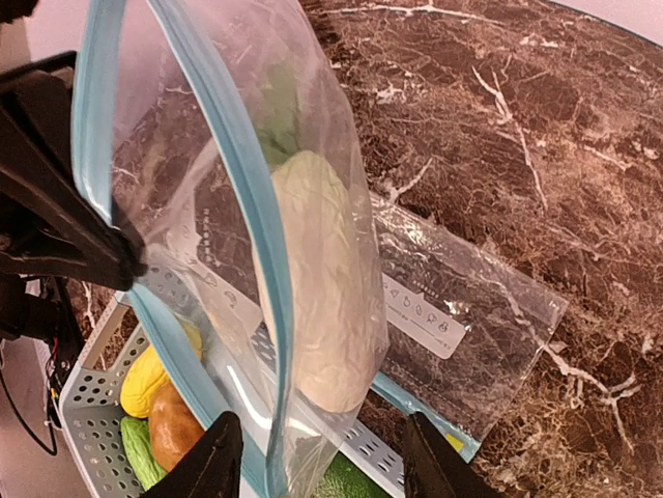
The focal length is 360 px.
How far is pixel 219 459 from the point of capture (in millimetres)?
72

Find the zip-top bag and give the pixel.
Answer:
[208,176]

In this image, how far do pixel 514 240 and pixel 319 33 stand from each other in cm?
36.7

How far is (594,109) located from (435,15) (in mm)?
223

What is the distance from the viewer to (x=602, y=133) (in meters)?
0.234

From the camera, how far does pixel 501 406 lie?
0.674 feet

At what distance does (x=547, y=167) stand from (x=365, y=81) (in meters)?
0.209

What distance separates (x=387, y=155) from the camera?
310 mm

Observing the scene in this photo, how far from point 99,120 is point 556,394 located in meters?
0.281

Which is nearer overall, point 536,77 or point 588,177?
point 588,177

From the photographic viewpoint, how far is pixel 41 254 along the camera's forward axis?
9.5cm

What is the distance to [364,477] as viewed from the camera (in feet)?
0.568

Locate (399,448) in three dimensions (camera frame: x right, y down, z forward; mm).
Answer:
(55, 141, 222)

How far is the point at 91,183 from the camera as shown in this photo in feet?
0.269

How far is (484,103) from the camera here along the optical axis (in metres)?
0.289

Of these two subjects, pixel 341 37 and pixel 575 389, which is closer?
pixel 575 389

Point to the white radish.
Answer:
[316,301]

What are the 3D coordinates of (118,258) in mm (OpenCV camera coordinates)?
(-54, 2, 85)

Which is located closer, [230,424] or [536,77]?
[230,424]
